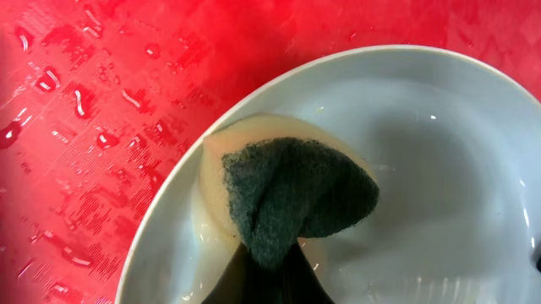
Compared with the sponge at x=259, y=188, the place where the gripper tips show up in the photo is lower.
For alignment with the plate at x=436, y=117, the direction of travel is right.
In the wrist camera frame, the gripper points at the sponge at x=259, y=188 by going up.
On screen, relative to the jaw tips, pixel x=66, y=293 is lower.
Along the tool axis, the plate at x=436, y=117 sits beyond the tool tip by 3 cm.
